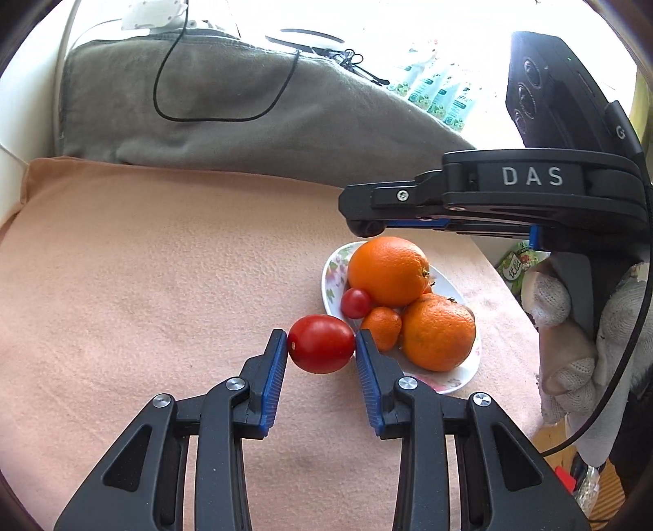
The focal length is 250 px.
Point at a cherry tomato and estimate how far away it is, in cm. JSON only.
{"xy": [355, 303], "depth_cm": 19.4}
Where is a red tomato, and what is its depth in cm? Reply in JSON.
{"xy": [321, 344], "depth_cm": 11.2}
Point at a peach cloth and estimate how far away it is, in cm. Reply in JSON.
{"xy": [143, 286], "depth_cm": 16.8}
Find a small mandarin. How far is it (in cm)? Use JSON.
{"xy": [382, 327], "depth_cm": 18.5}
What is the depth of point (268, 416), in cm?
7.0
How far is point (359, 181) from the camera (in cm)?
38.1
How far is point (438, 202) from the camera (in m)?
0.089
